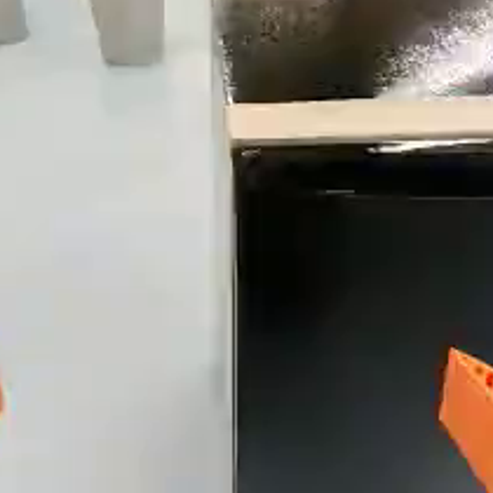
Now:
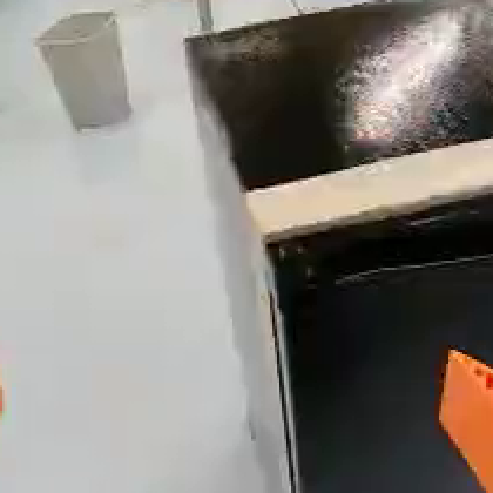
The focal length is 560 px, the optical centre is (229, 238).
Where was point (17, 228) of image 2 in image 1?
[32, 150]
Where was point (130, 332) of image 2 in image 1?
[122, 263]
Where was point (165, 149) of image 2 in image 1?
[189, 98]
